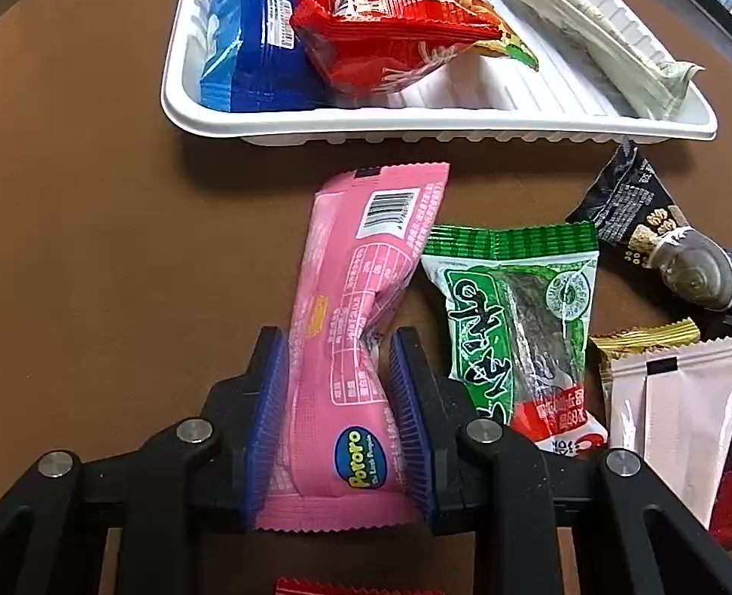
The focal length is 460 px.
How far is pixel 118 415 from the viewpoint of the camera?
0.13 metres

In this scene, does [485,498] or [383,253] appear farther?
[383,253]

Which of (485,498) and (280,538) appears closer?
(485,498)

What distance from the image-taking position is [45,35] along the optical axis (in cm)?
19.2

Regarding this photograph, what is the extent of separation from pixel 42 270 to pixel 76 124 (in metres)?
0.07

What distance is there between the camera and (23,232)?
0.15 meters

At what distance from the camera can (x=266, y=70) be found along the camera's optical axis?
165 millimetres

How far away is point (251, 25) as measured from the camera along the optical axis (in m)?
0.16

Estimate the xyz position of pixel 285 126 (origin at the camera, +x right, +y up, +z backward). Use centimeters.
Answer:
(-2.8, 5.8, -14.9)

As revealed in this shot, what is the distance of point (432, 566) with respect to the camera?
0.406 feet

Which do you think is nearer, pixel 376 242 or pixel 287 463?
pixel 287 463

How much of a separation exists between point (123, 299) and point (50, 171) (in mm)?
74

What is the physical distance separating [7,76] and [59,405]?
7.44 inches

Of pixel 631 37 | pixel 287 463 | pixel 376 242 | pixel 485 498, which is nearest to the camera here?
pixel 485 498

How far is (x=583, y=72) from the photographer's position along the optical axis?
0.800ft

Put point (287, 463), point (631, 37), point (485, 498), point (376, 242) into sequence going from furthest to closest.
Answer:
point (631, 37) → point (376, 242) → point (287, 463) → point (485, 498)

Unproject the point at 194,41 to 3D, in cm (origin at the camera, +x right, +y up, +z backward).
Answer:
(-7.1, 10.4, -16.1)

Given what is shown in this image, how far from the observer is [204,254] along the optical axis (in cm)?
15.7

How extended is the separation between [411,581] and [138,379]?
10.5 centimetres

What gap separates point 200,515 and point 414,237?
9.2 centimetres

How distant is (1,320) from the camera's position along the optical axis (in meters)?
0.13

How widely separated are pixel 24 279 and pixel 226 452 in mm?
125

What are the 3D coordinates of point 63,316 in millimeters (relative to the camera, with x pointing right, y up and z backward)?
(-105, -11, -138)
